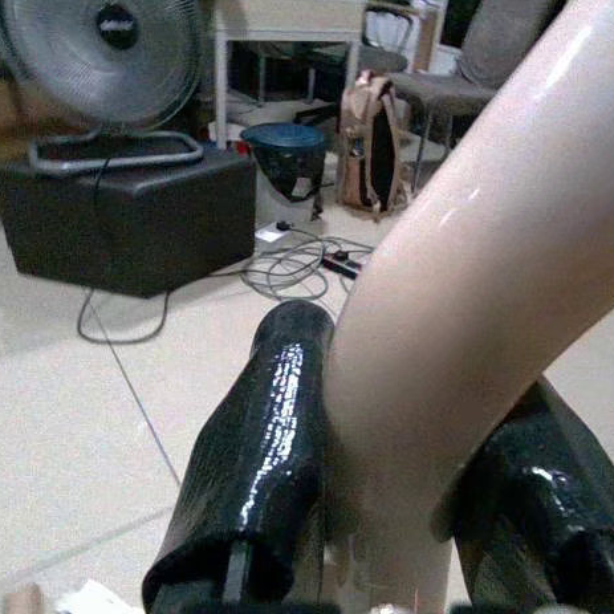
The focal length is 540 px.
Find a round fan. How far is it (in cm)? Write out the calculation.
Location: (96, 37)
Opposite edges: (17, 75), (197, 74)
Span in the image = sqrt((197 - 17)^2 + (75 - 74)^2) = 180 px
True span ≈ 35.1 cm
Distance = focal length * true span / span in the image = 540 * 35.1 / 180 = 105.3 cm
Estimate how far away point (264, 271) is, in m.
1.370
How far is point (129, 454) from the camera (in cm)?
90.3
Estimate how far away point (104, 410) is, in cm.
96.9
